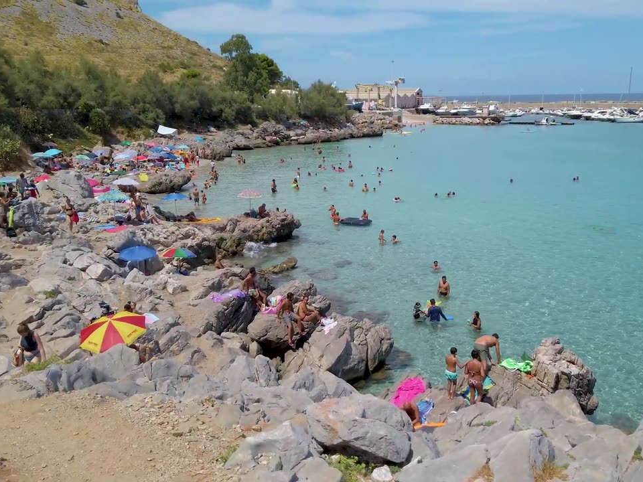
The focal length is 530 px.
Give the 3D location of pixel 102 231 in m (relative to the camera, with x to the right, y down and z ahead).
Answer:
(-9.10, -0.37, 22.58)

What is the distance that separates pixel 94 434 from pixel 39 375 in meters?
2.53

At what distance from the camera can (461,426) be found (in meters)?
9.79

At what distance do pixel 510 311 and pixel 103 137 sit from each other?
47.3 m

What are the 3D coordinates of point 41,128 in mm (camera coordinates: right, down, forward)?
(-23053, -9252, 45032)

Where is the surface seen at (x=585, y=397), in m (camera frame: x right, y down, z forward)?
(6.26, 3.71, 12.19)

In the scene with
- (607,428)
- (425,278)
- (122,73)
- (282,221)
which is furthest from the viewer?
(122,73)

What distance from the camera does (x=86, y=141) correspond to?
50.0 metres

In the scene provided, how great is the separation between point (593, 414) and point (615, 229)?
65.5 feet

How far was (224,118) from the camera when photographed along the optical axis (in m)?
71.4

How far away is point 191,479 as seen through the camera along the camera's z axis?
701 cm

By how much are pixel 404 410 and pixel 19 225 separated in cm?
1643

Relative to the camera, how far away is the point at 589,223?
3043 centimetres

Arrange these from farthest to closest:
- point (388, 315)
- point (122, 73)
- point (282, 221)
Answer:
point (122, 73)
point (282, 221)
point (388, 315)

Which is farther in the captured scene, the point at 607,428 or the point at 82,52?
the point at 82,52

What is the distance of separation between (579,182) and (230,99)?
47.2 metres

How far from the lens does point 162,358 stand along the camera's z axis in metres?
12.5

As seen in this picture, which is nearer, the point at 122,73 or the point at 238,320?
the point at 238,320

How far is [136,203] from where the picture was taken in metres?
26.0

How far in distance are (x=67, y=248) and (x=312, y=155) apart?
4403cm

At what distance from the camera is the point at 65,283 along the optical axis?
15.8m

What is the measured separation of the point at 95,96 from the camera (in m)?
54.8
